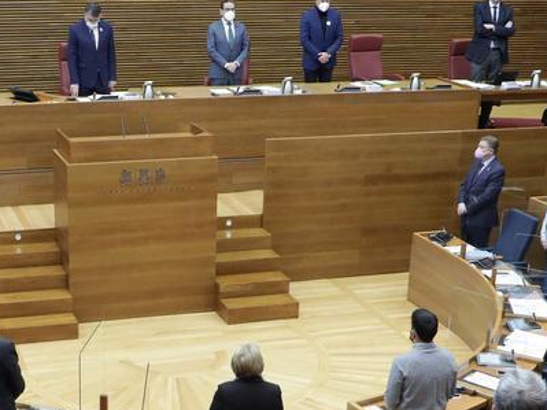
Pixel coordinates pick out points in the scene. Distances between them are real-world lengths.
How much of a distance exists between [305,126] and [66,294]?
3310mm

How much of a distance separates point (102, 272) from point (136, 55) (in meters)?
4.95

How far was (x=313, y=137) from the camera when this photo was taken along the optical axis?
35.5 feet

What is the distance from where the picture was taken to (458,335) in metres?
9.56

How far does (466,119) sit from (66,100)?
4391mm

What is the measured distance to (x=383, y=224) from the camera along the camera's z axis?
11.2 metres

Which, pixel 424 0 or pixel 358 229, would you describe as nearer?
pixel 358 229

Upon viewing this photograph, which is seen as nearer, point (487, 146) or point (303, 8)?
point (487, 146)

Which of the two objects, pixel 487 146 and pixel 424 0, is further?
pixel 424 0

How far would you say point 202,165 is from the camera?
976 cm

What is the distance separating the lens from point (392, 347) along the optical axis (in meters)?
9.30

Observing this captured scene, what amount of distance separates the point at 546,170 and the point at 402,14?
13.6 ft

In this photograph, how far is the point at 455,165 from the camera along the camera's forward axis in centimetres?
1131

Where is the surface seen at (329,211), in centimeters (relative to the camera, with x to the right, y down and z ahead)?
(56, 7, 1087)

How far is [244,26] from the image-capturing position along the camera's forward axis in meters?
12.8

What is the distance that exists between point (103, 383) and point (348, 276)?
3636mm

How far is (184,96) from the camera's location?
10872 millimetres

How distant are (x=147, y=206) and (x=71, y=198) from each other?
71 centimetres

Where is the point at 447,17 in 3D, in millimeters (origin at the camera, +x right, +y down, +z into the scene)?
(2429, -2650, 15154)

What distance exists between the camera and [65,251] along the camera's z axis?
378 inches

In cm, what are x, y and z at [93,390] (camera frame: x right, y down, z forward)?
(-144, 148, 817)
